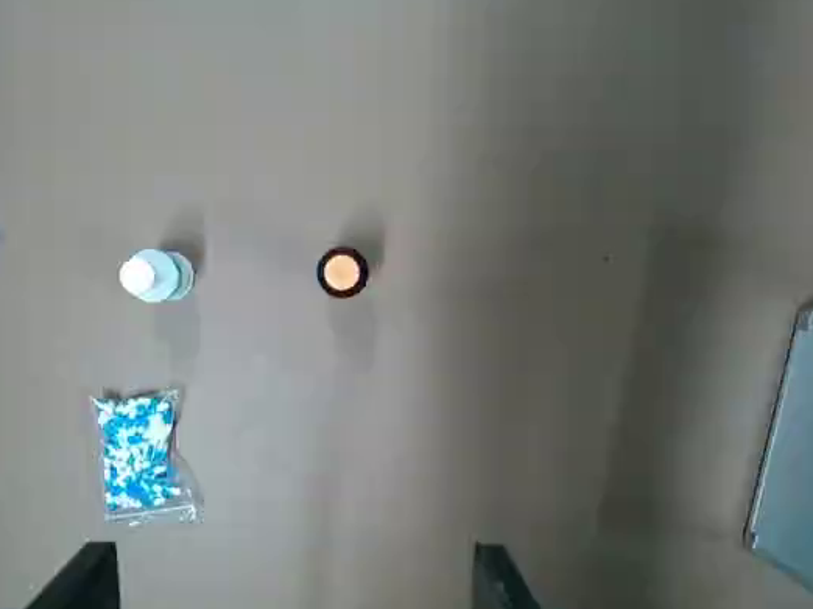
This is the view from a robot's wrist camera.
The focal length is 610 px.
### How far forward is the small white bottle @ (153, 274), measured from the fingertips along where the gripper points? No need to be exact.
14 inches

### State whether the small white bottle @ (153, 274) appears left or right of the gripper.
left

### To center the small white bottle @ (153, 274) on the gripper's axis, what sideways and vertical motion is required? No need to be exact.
left by 6 inches, then up by 3 inches

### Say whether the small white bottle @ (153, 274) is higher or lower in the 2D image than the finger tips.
higher

